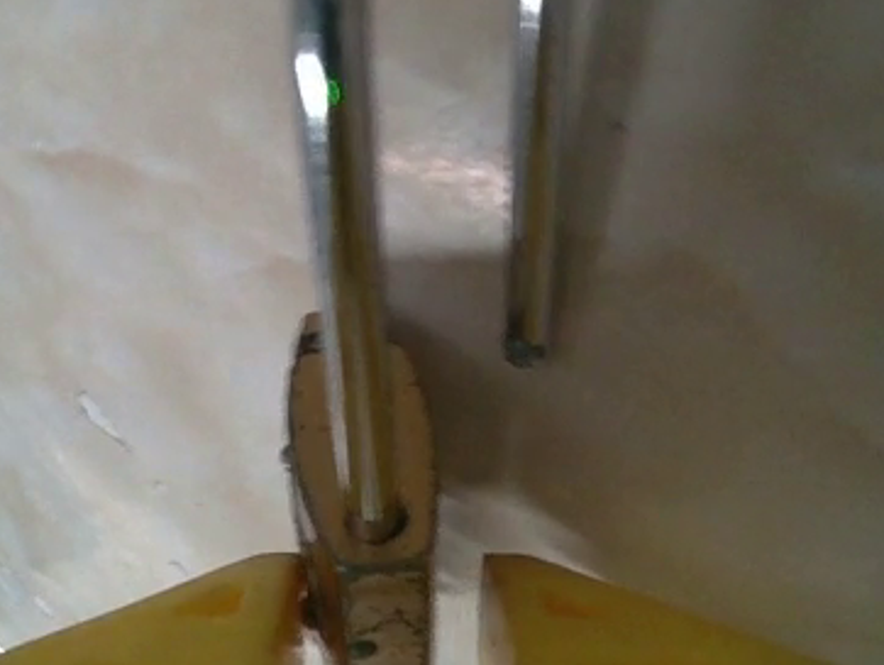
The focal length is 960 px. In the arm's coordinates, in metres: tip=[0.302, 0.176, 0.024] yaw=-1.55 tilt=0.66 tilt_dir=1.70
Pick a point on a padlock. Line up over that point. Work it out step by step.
Padlock: at (382, 609)
Going straight down, the gripper lands at: (392, 603)
Gap right in the picture ≈ 0.004 m
Gap up in the picture ≈ 0.009 m
Picture right, in the arm's axes = (cos(yaw), sin(yaw)) = (cos(-1.55), sin(-1.55)) = (0.021, -1.000)
Picture up, in the arm's axes = (-sin(yaw), cos(yaw)) = (1.000, 0.021)
Move = gap right * picture right + gap up * picture up = 0.004 * (0.021, -1.000) + 0.009 * (1.000, 0.021) = (0.009, -0.004) m
Target = tip + move = (0.302, 0.176) + (0.009, -0.004) = (0.311, 0.172) m
Length of the move = sqrt(0.009^2 + (-0.004)^2) = 0.010 m
Lined up already (within 0.02 m)? 0.010 < 0.02, so yes
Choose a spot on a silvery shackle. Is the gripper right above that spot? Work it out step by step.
Silvery shackle: at (340, 84)
Going straight down, the gripper lands at: (392, 603)
Gap right in the picture ≈ 0.002 m
Gap up in the picture ≈ 0.057 m
Picture right, in the arm's axes = (cos(yaw), sin(yaw)) = (cos(-1.55), sin(-1.55)) = (0.021, -1.000)
Picture up, in the arm's axes = (-sin(yaw), cos(yaw)) = (1.000, 0.021)
Move = gap right * picture right + gap up * picture up = 0.002 * (0.021, -1.000) + 0.057 * (1.000, 0.021) = (0.057, -0.001) m
Target = tip + move = (0.302, 0.176) + (0.057, -0.001) = (0.359, 0.175) m
Length of the move = sqrt(0.057^2 + (-0.001)^2) = 0.057 m
Lined up (within 0.02 m)? 0.057 >= 0.02, so no
